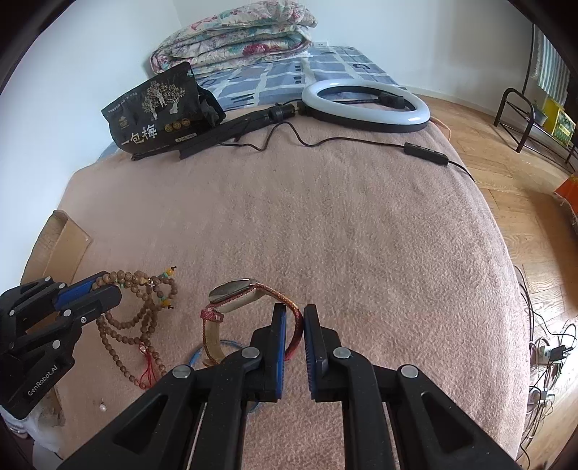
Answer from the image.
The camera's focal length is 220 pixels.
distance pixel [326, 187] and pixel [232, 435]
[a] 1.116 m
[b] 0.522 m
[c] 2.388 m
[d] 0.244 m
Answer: [d] 0.244 m
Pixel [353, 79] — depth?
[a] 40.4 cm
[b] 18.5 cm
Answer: [a] 40.4 cm
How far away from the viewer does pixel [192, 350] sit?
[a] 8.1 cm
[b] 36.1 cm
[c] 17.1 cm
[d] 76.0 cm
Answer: [c] 17.1 cm
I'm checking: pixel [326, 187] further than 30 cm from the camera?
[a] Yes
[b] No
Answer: [b] No
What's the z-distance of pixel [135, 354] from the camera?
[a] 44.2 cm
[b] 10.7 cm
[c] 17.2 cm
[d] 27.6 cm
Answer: [c] 17.2 cm
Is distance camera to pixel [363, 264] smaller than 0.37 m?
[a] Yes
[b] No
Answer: [a] Yes
